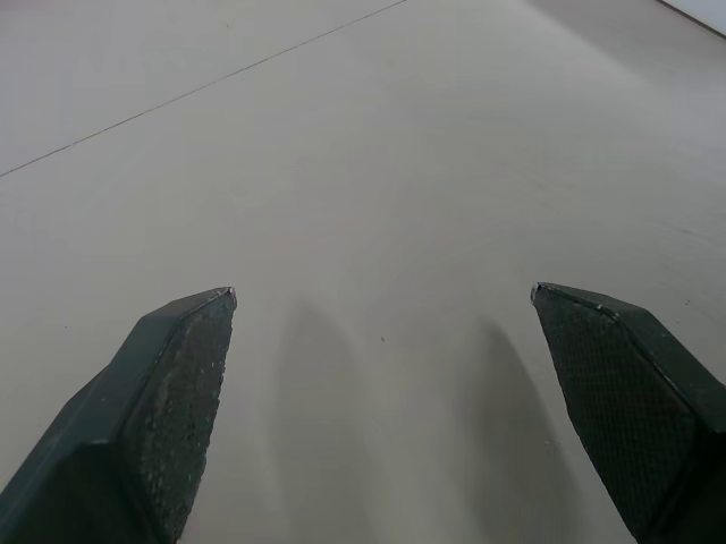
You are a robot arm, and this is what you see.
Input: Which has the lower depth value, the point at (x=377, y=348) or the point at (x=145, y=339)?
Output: the point at (x=145, y=339)
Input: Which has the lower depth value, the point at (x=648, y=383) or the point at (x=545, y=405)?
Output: the point at (x=648, y=383)
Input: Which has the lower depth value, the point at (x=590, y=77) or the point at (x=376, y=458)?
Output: the point at (x=376, y=458)
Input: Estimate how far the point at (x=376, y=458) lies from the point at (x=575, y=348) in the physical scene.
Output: approximately 5.0 centimetres
